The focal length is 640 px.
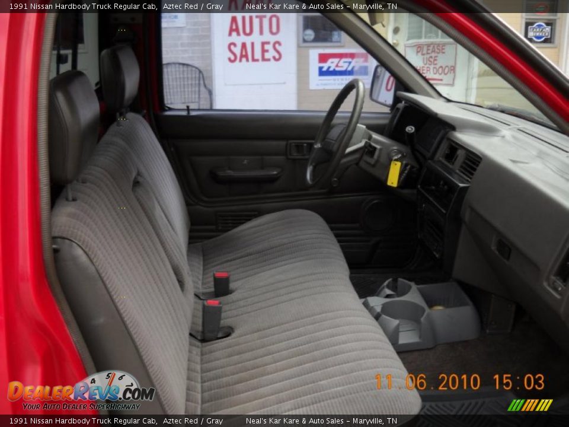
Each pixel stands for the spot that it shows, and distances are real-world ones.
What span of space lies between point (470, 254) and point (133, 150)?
1178mm

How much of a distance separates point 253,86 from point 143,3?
2.82 meters

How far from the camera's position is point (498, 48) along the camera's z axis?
1.38 m

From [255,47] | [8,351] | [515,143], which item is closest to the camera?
[8,351]

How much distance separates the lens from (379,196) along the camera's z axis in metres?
2.79

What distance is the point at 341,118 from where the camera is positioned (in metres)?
2.79

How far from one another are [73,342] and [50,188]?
0.28 meters

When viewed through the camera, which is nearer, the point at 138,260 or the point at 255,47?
the point at 138,260

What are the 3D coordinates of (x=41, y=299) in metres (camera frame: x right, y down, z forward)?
(-0.40, 0.14, 1.06)

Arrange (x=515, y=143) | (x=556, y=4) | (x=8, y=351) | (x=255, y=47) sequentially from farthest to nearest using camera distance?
(x=255, y=47) > (x=556, y=4) > (x=515, y=143) > (x=8, y=351)

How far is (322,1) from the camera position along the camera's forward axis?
229cm

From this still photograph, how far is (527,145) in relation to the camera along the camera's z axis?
197 centimetres

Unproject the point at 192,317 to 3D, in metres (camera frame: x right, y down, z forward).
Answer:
(-0.28, 0.32, 1.95)

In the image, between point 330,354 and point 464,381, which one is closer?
point 330,354

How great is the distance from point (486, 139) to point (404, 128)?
1.77 feet

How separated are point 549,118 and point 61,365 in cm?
111

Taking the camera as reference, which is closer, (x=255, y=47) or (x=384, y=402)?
(x=384, y=402)

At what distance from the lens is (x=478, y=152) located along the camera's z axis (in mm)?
2018

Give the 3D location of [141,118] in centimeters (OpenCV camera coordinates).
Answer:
(-50, -33, 226)

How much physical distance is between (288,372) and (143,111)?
1.49 meters

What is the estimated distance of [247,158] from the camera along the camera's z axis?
9.18 ft

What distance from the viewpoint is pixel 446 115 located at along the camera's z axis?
2254mm

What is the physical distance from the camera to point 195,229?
9.24 ft
